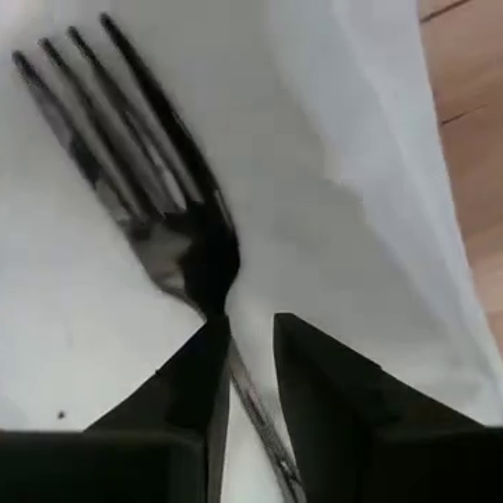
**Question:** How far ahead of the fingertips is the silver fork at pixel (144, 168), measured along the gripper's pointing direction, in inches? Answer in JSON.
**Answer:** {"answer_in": 0.5}

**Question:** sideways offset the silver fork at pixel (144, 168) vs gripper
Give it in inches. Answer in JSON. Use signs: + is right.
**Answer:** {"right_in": -1.0}

